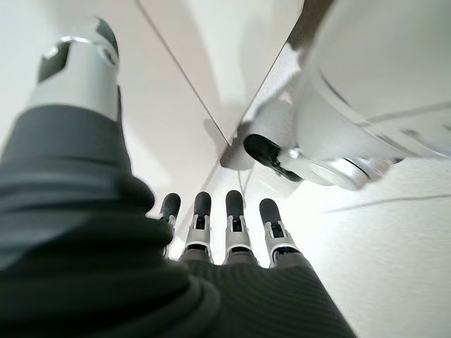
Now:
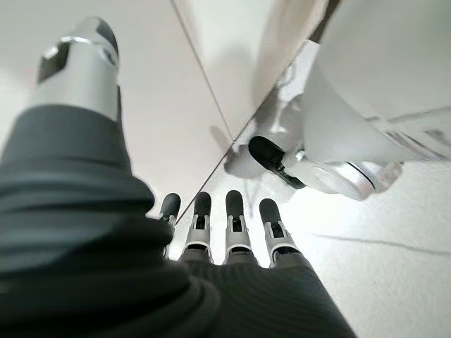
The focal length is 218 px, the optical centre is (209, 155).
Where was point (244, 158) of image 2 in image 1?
[241, 157]
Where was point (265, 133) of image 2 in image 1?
[260, 130]
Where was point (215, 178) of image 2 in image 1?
[214, 177]
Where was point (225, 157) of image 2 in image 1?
[223, 157]
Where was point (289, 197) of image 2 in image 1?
[287, 192]
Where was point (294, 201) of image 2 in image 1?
[293, 197]
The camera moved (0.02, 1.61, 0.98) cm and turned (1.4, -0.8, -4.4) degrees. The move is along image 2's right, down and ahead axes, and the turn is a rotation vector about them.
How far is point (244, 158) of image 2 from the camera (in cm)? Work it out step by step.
In image 1: (241, 157)
Lens distortion: small
With the camera's turn undone = (241, 157) rotated by (-1.4, 0.8, 4.4) degrees = (244, 165)
Disparity in y = 165 - 158 = 7 px, too small to triangulate
Estimated depth ≈ 55.1 cm
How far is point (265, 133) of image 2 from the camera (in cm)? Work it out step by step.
In image 1: (260, 130)
Lens distortion: small
With the camera's turn undone = (260, 130) rotated by (-1.4, 0.8, 4.4) degrees = (265, 139)
Disparity in y = 139 - 133 = 6 px, too small to triangulate
Estimated depth ≈ 56.3 cm
